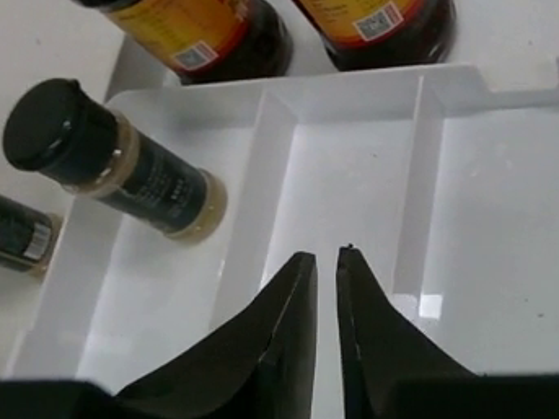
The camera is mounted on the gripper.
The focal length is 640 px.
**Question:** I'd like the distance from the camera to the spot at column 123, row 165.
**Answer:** 278 millimeters.

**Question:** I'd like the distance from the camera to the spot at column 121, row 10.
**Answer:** 284 millimeters.

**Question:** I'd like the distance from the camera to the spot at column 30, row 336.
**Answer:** 326 millimeters.

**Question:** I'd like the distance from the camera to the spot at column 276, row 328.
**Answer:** 97 millimeters.

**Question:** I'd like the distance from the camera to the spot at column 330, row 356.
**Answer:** 278 millimeters.

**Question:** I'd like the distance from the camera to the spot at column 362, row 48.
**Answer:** 278 millimeters.

